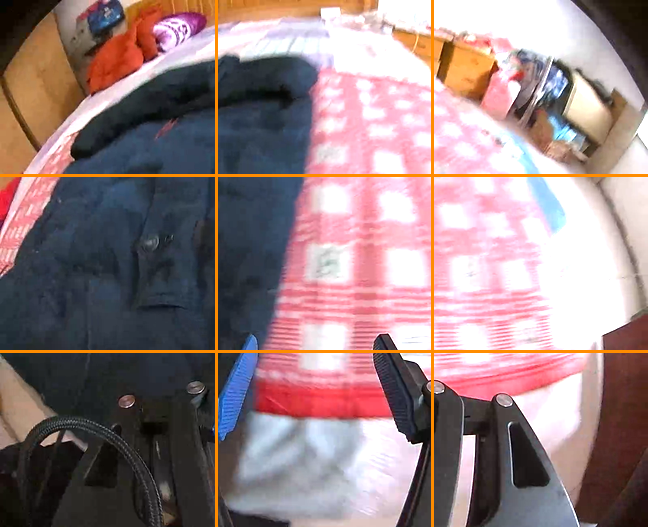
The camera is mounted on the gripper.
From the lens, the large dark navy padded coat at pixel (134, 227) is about 8.7 inches away.
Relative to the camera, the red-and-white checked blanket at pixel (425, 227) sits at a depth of 10.7 inches.
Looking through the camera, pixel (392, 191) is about 11.5 inches away.
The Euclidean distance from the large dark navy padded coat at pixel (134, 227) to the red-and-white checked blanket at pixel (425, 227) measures 13.3 inches.
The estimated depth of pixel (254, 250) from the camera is 8.4 inches.
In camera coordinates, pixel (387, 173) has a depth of 12.1 inches.
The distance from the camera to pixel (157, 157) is 10.8 inches.
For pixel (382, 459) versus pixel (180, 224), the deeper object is pixel (180, 224).
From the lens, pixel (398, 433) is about 7.1 inches away.
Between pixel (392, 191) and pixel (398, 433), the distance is 10.6 inches.
